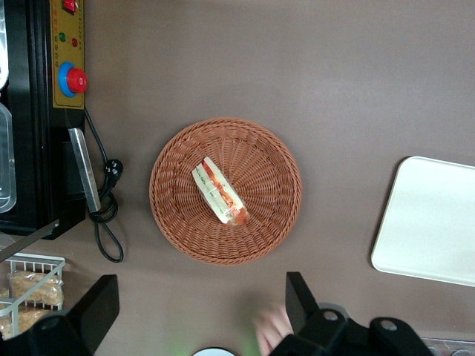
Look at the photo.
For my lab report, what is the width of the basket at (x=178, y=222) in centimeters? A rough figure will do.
29 cm
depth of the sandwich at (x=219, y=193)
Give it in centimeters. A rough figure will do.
52 cm
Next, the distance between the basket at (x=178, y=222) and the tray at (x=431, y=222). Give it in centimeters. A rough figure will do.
55 cm
